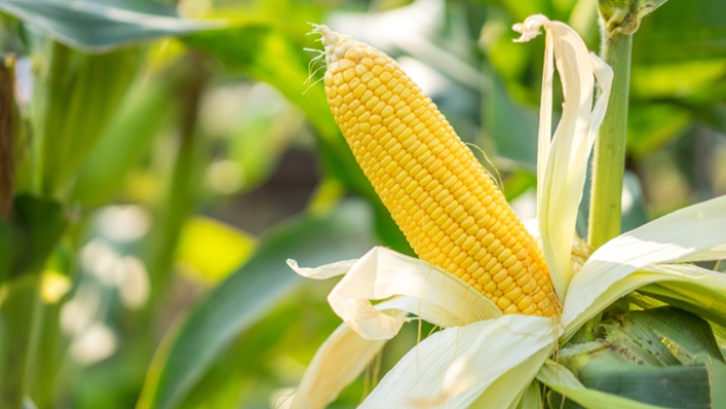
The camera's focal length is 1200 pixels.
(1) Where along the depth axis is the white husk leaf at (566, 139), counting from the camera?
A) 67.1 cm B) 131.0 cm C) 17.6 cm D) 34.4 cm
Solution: A
